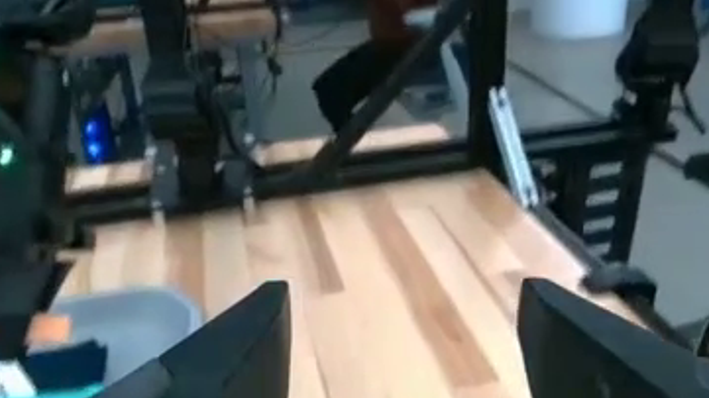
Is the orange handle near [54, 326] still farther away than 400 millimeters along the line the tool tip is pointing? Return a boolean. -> False
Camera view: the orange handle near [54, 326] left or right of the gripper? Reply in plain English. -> To bring the tool in line with the orange handle near [54, 326], nudge it left.
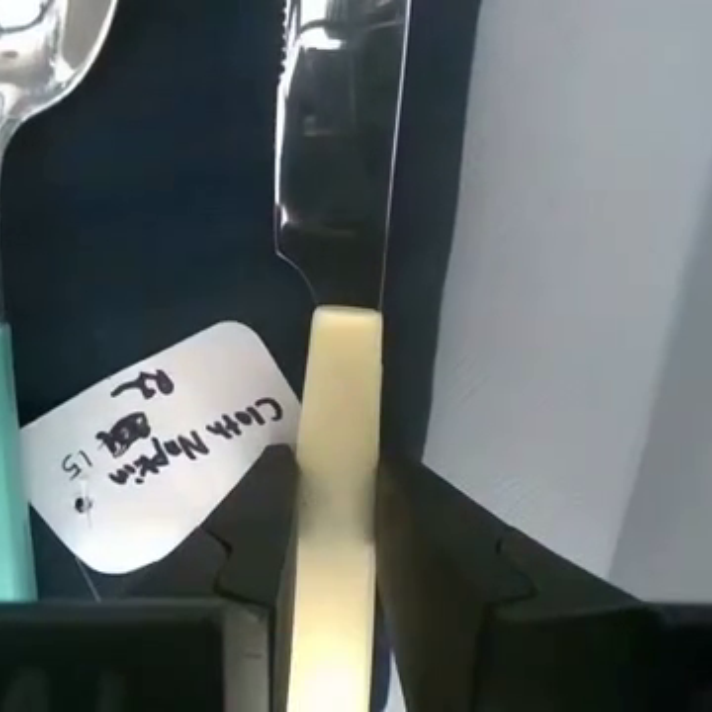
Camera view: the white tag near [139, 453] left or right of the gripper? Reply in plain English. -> To bring the tool in line with the white tag near [139, 453], nudge it left.
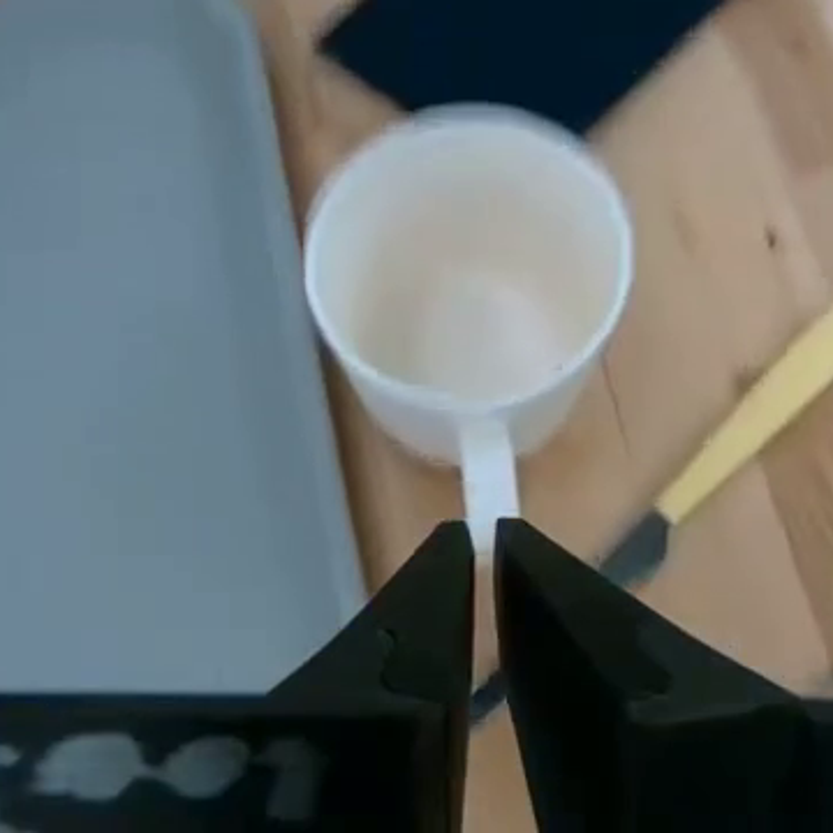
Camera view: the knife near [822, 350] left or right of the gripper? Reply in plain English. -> To bring the tool in line with the knife near [822, 350], nudge it right.
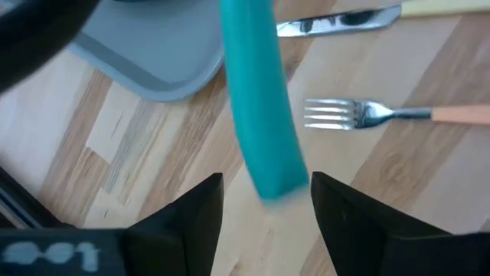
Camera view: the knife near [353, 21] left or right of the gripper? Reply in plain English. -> To bring the tool in line with the knife near [353, 21], nudge it right.
